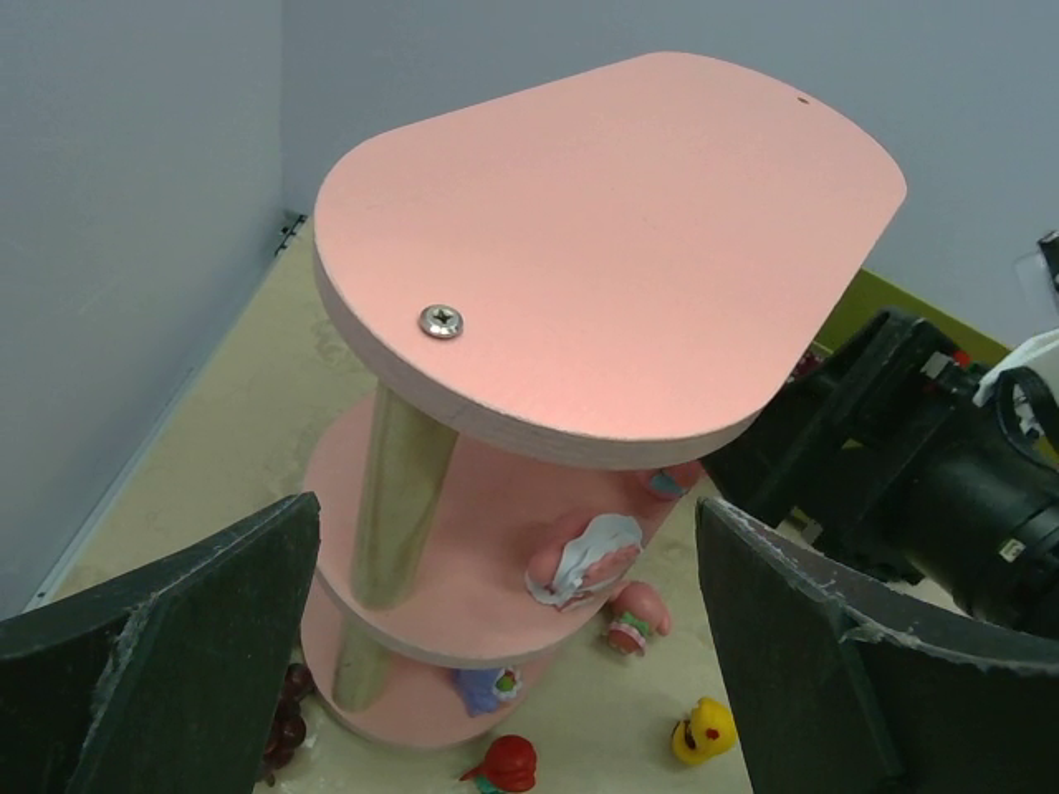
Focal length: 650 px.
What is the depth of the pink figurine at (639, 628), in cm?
50.8
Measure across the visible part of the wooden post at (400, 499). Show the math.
Real size ~ 2.7 cm
Edge pixels: (363, 494), (436, 505)
Apparent size = sqrt((436 - 363)**2 + (505 - 494)**2) = 74 px
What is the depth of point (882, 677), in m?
0.07
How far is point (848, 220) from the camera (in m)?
0.32
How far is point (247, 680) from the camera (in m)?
0.11
